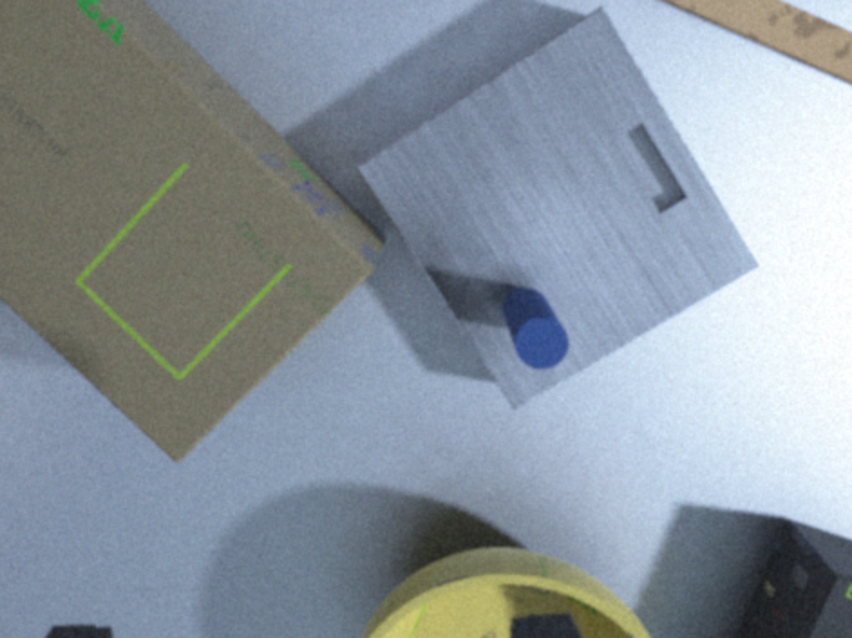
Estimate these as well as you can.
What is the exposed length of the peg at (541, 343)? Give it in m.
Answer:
0.03m.
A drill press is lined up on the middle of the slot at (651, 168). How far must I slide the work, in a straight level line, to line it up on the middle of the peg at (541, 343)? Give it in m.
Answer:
0.04m.
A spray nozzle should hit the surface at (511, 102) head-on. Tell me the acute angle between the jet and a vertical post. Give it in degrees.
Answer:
0 degrees.
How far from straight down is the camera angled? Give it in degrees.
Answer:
14 degrees.
